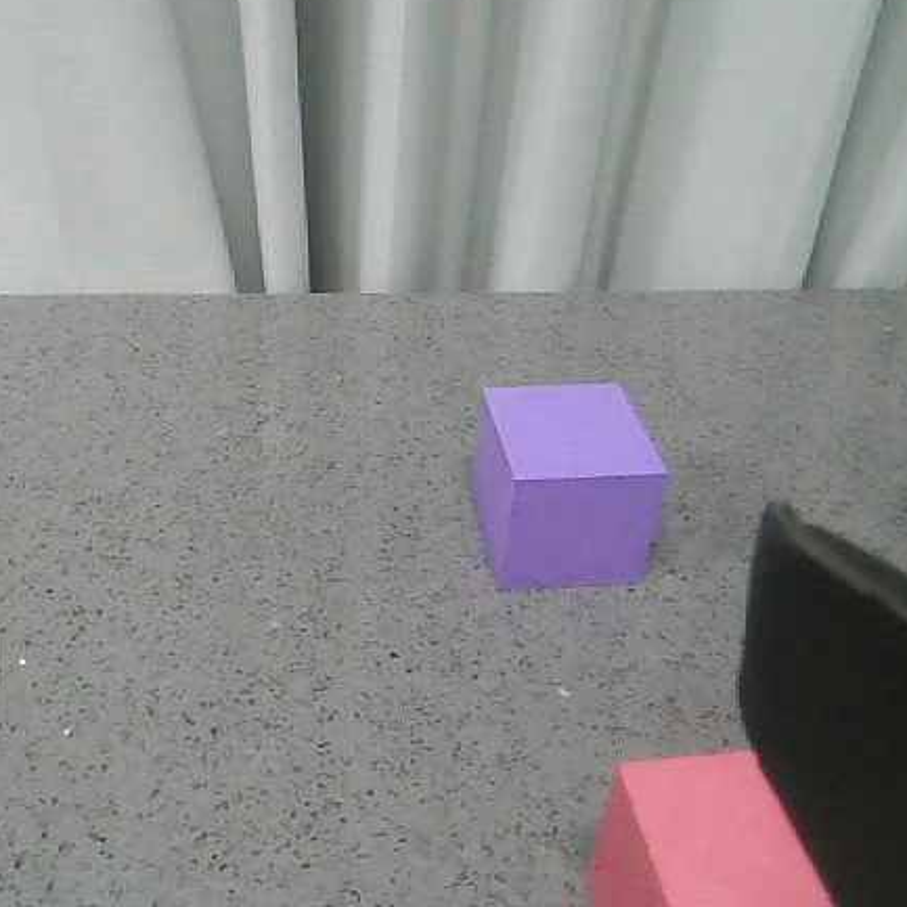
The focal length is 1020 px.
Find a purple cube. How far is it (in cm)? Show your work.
Pixel: (566, 468)
Opposite edges: (568, 386), (575, 583)
Size in the image = √((575 − 568)² + (583 − 386)²) = 197 px
Actual size ≈ 8.1 cm
Distance from the camera = focal length × actual size ÷ size in the image = 1020 × 8.1 ÷ 197 = 41.9 cm
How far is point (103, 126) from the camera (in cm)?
55.4
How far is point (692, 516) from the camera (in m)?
0.461
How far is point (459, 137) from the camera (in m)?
0.614
